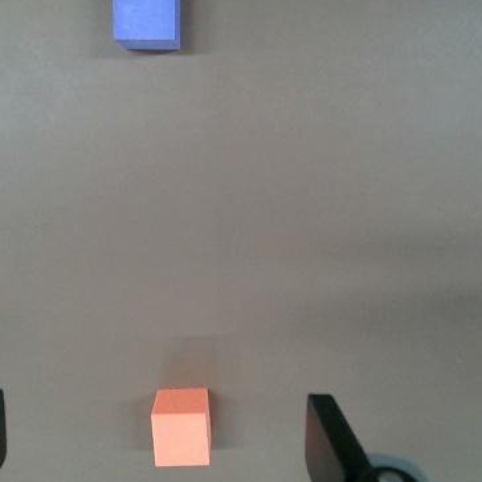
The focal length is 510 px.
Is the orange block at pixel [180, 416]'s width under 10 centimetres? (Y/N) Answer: Y
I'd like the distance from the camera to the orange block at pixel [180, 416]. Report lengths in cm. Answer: approximately 56.1 centimetres
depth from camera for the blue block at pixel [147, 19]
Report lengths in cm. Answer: approximately 48.8 centimetres
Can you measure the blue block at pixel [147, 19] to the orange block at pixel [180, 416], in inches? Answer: approximately 16.3 inches
